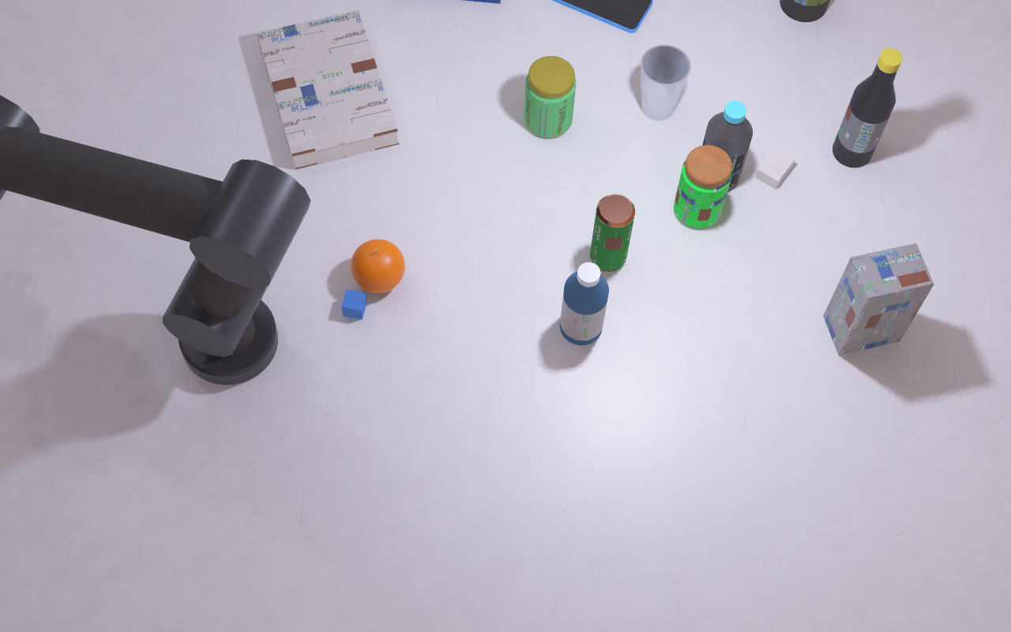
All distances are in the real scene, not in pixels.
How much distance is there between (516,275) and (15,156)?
0.707 metres

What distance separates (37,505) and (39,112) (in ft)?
2.065

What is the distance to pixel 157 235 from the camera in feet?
6.903

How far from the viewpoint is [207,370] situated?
6.465ft

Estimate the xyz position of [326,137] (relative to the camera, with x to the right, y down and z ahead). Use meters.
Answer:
(-0.263, -0.262, 2.144)

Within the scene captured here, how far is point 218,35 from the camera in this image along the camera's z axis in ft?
7.446

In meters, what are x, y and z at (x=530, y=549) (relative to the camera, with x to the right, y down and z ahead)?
(0.032, 0.304, 1.902)

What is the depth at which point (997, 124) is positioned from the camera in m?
2.223

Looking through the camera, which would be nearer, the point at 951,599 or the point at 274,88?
the point at 951,599

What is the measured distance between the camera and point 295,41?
222.3 cm

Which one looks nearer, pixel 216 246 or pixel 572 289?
pixel 216 246

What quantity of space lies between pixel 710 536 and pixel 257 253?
71.5cm

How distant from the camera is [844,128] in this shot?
2126 millimetres

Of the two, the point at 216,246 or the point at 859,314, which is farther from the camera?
the point at 859,314

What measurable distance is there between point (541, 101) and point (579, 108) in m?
0.126

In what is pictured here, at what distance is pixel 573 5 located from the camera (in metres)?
2.300

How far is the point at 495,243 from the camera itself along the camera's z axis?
2.109 m
